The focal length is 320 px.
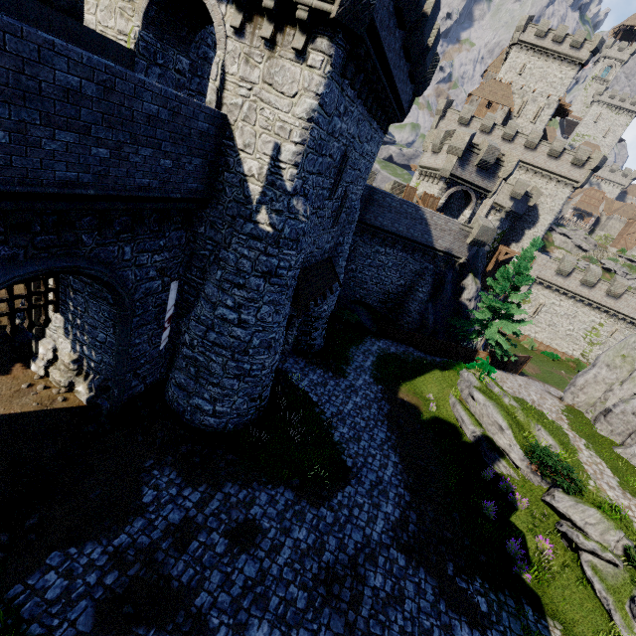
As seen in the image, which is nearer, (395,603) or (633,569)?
(395,603)

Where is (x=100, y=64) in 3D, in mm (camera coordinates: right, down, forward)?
(-4204, -4915, 6156)

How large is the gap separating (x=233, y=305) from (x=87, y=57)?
7.06 meters

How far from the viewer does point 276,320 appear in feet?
39.0

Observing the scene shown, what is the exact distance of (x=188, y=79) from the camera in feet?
46.1

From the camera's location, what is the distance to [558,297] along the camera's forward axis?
133 ft

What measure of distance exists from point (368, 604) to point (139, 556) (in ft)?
22.1

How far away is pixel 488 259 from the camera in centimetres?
4528

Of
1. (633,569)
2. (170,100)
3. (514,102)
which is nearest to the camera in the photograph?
(170,100)

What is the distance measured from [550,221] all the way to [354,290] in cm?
3380

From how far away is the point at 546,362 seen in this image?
3925 cm

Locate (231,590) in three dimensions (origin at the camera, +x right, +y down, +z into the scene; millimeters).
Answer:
(-2399, 7526, 8773)

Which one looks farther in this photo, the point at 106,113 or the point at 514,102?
the point at 514,102

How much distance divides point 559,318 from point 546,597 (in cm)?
3859

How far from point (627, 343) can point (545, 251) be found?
175 feet

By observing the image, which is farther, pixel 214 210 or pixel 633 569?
pixel 633 569

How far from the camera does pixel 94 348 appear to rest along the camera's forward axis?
11.6 m

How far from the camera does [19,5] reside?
24.2ft

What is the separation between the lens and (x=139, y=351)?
12070 millimetres

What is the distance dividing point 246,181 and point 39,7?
599 centimetres

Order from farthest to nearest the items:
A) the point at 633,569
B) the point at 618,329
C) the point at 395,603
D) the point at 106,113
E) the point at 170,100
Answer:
the point at 618,329, the point at 633,569, the point at 395,603, the point at 170,100, the point at 106,113

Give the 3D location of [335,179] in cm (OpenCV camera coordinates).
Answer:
(71, -563, 1292)

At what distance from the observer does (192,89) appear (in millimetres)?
14477
